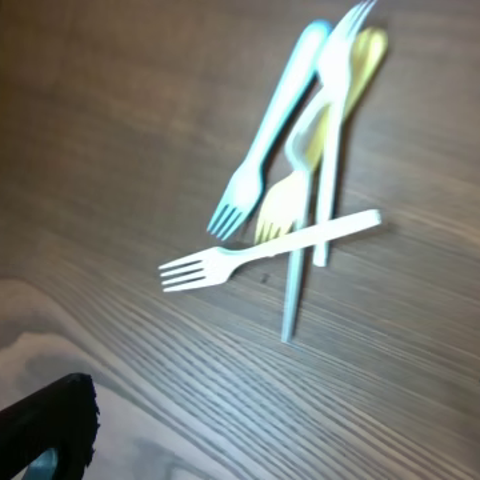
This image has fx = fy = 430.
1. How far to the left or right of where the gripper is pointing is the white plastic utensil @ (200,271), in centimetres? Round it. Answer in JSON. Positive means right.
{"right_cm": -8}
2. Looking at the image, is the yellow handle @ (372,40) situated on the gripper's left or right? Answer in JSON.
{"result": "right"}
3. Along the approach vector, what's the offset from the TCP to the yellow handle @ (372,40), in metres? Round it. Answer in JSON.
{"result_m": 0.23}
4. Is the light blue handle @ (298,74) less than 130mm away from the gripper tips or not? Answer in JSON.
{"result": false}
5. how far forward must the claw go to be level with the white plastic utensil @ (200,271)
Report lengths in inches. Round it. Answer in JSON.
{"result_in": 8}
